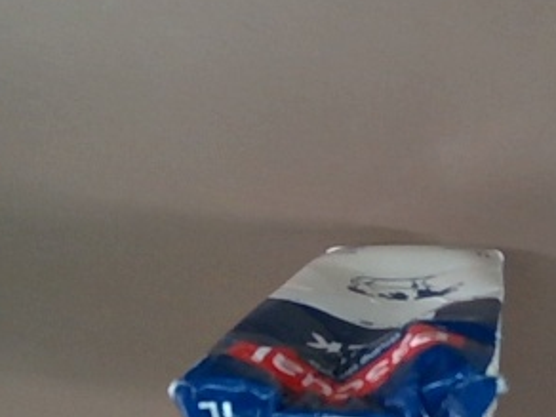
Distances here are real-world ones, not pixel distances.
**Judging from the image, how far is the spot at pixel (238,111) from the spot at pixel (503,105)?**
about 12.0 centimetres

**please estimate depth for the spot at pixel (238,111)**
about 35.0 centimetres

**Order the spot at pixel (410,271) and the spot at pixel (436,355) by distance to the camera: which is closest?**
the spot at pixel (436,355)

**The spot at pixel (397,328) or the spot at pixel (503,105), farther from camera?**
the spot at pixel (503,105)

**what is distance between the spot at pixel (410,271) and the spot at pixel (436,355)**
about 10.0 centimetres

